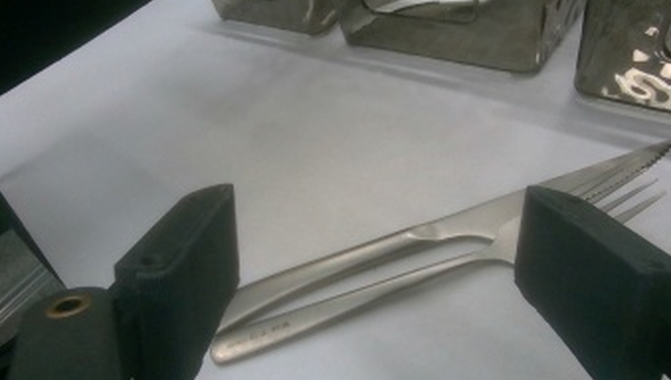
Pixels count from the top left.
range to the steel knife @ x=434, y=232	19.8 cm
